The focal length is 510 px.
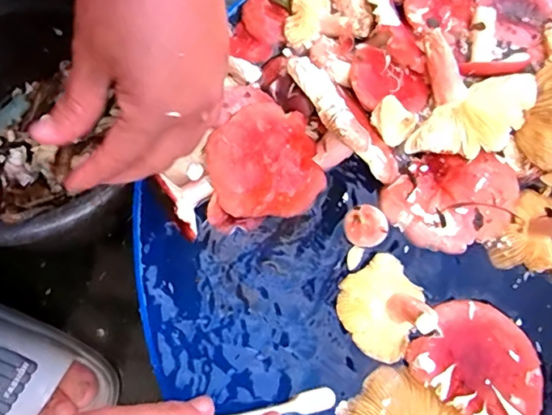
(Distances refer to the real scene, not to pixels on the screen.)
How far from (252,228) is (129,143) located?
0.142 meters

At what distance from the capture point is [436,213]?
375 mm

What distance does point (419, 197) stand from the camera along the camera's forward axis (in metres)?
0.380

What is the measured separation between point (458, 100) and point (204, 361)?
0.890 feet

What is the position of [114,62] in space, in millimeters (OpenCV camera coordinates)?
(-75, -67, 237)

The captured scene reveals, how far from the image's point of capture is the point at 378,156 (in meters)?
0.376

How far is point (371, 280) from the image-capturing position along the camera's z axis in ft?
1.204

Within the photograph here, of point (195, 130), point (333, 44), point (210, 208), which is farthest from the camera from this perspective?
point (333, 44)

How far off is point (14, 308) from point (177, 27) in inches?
16.55

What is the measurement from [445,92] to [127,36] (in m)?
0.268

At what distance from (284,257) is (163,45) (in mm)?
181

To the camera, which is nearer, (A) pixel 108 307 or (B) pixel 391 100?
(B) pixel 391 100

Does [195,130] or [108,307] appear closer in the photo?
[195,130]

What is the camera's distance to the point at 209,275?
356mm

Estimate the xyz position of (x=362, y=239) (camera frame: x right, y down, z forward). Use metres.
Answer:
(0.062, 0.023, 0.374)

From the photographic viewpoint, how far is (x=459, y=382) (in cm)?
33.8

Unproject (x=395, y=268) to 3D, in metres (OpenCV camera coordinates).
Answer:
(0.085, 0.044, 0.370)

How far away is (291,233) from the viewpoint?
37.7 cm

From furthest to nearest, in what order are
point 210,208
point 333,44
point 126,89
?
point 333,44
point 210,208
point 126,89

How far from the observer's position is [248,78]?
1.335 feet

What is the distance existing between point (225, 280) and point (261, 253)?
32mm

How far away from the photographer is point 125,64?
0.235m

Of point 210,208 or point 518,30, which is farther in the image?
point 518,30
